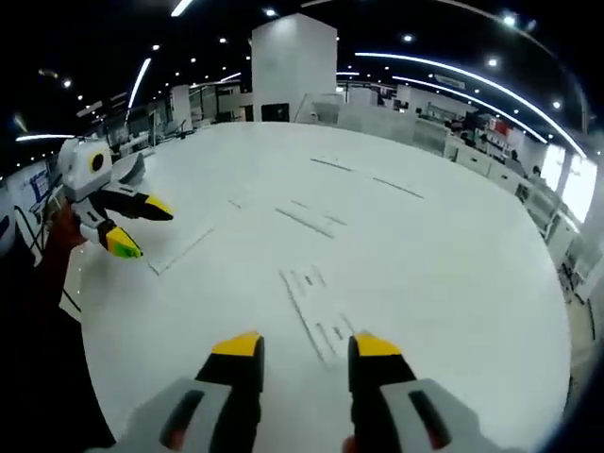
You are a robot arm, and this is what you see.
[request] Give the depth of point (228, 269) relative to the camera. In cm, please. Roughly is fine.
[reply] Estimated at 20 cm.
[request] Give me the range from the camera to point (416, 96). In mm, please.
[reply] 4068 mm from the camera.
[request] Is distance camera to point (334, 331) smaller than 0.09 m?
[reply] no
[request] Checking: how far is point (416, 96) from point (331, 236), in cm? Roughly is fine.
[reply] They're about 664 cm apart.
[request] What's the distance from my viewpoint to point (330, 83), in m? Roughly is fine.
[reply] Roughly 2.54 m from the viewpoint.
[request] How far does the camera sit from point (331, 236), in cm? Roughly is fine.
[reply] It's 25 cm away.
